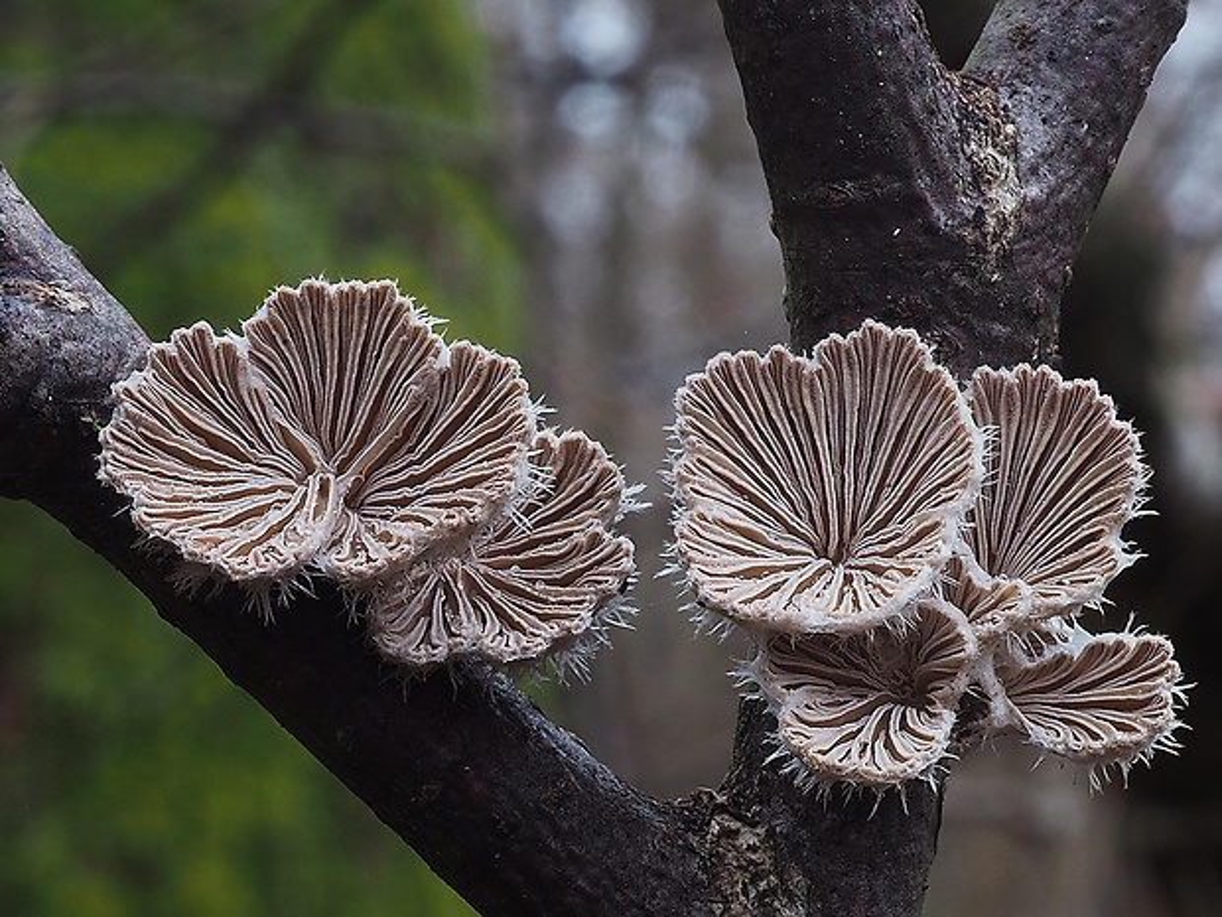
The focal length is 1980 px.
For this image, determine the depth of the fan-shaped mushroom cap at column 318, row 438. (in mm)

Approx. 123 mm

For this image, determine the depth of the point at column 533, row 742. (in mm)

Approx. 127 mm

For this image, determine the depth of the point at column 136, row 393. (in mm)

Approx. 119 mm

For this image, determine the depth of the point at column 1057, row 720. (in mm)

Approx. 129 mm

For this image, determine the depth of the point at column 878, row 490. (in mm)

Approx. 124 mm

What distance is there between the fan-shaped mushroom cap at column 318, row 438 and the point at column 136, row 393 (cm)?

Approx. 1.1 cm

